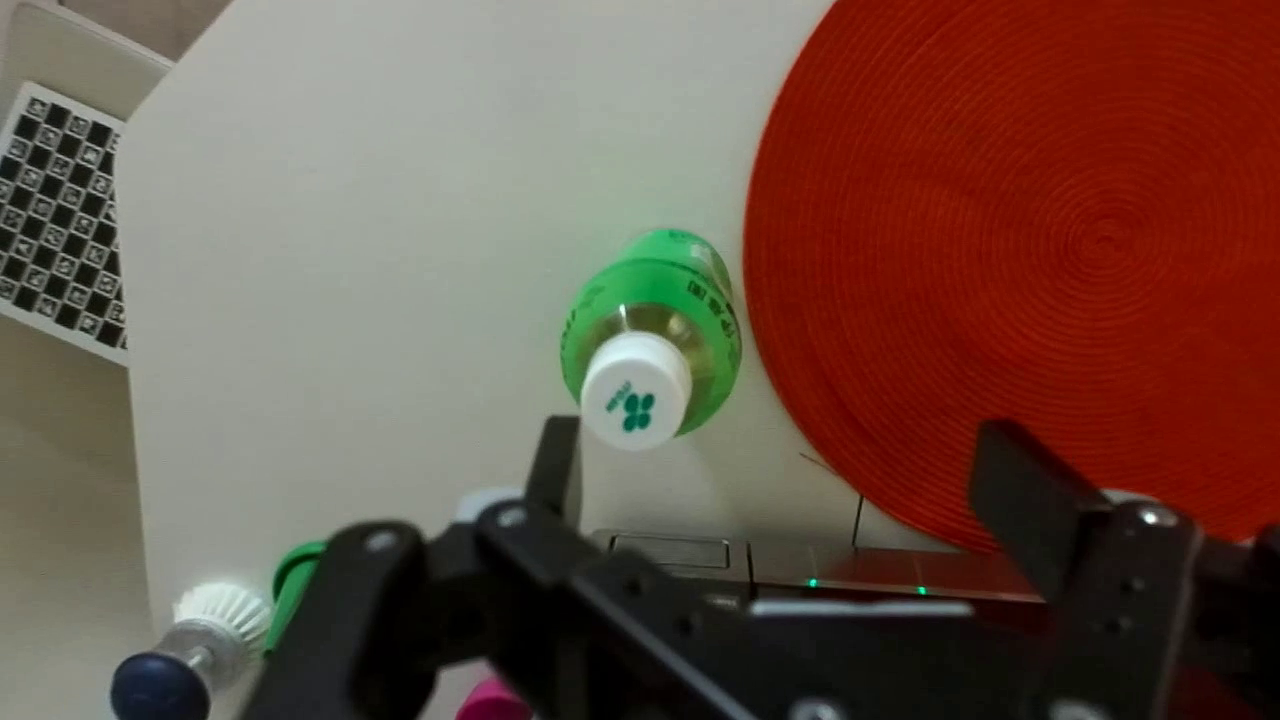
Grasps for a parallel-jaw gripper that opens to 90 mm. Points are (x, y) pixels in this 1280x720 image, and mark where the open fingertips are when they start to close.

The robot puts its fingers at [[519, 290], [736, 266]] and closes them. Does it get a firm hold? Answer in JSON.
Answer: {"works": false, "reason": "slips"}

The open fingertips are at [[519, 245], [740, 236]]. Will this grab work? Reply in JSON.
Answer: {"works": false, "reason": "misses"}

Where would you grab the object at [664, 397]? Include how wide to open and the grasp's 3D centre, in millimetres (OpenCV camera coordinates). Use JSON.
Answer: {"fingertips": [[631, 241], [642, 483]], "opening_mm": 77, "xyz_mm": [-2, 2, 227]}

